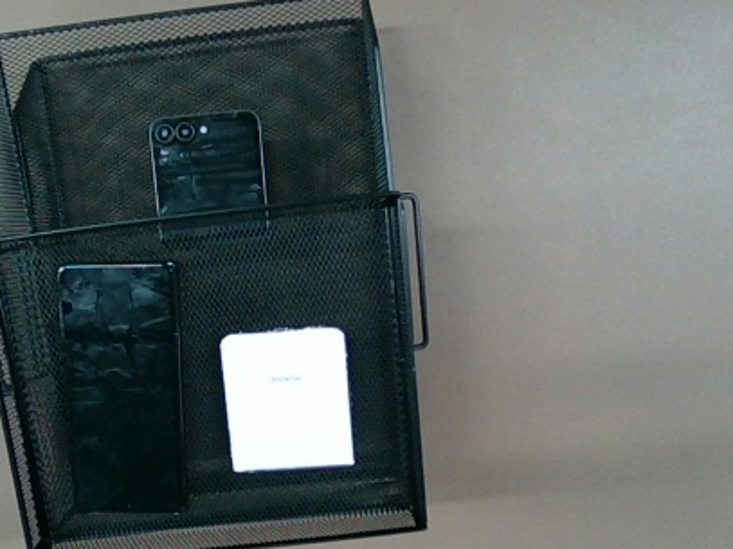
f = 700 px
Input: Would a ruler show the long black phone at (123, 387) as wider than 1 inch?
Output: Yes
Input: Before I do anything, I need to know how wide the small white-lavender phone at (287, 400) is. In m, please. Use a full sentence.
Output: From the image, the width of the small white-lavender phone at (287, 400) is estimated at 0.07 metres.
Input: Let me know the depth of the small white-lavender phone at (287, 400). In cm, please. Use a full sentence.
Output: From the lens, the small white-lavender phone at (287, 400) is about 41 centimetres away.
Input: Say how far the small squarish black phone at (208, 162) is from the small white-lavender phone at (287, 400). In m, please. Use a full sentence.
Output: The small squarish black phone at (208, 162) and the small white-lavender phone at (287, 400) are 0.16 metres apart.
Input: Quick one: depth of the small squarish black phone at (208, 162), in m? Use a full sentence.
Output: In camera coordinates, the small squarish black phone at (208, 162) has a depth of 0.45 metres.
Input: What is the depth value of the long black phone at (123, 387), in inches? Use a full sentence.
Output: The depth of the long black phone at (123, 387) is 17 inches.
